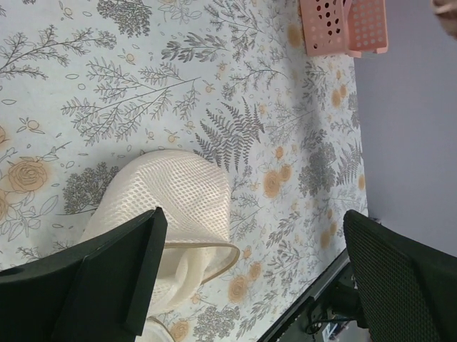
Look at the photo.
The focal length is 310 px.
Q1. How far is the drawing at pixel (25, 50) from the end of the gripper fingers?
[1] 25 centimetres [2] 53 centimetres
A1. [1]

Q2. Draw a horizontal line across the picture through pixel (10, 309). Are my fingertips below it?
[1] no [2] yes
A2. [1]

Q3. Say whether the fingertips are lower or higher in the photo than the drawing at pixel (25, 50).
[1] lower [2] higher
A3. [1]

